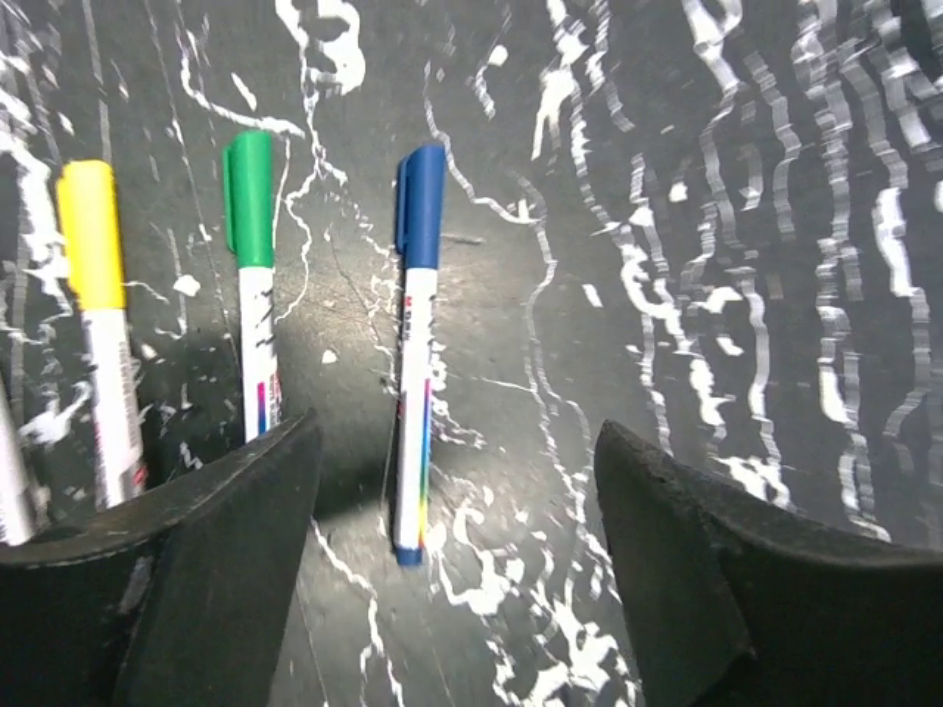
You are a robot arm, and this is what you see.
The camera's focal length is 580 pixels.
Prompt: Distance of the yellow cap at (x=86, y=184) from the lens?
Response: 16.0 centimetres

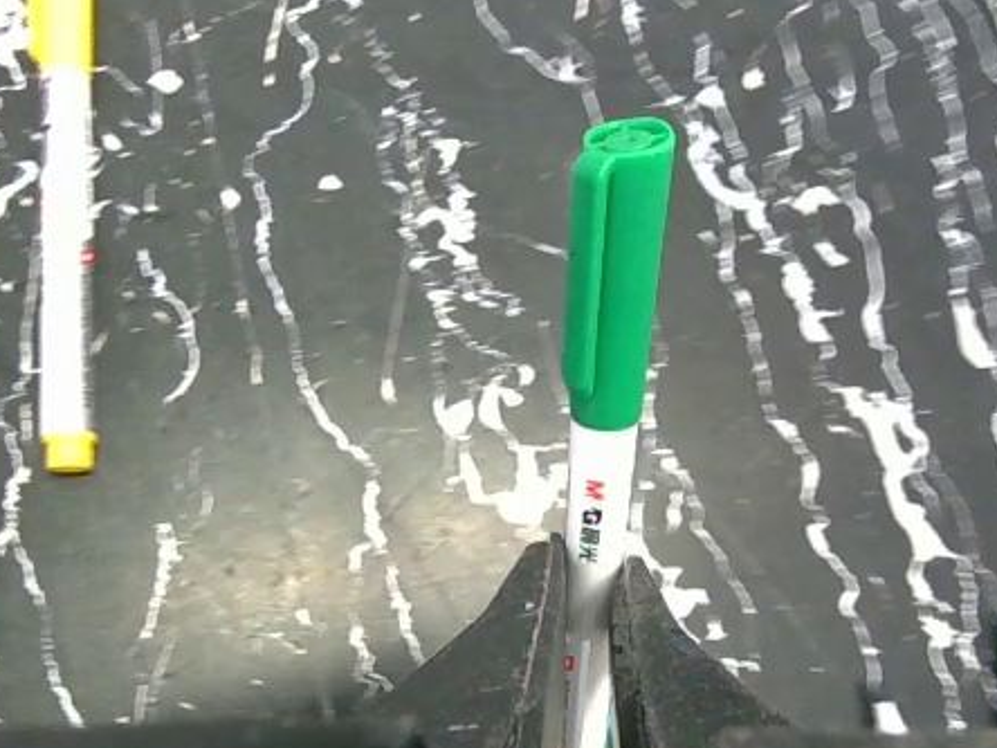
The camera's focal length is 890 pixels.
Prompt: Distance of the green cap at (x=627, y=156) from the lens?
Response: 10.9 centimetres

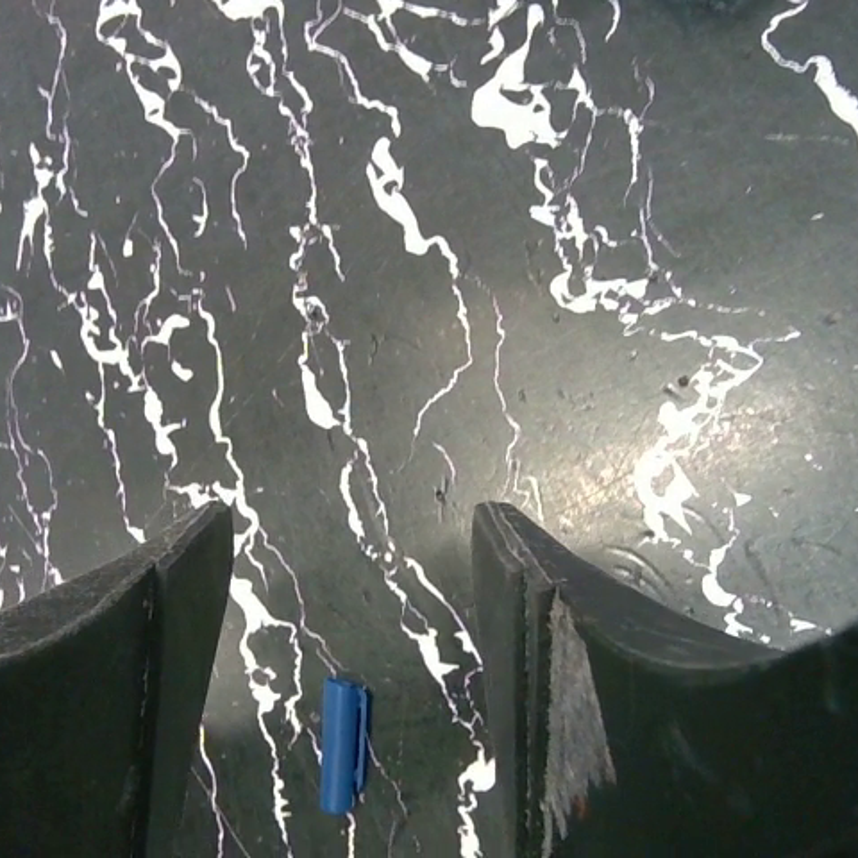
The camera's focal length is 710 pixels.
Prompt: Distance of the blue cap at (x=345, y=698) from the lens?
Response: 23.1 centimetres

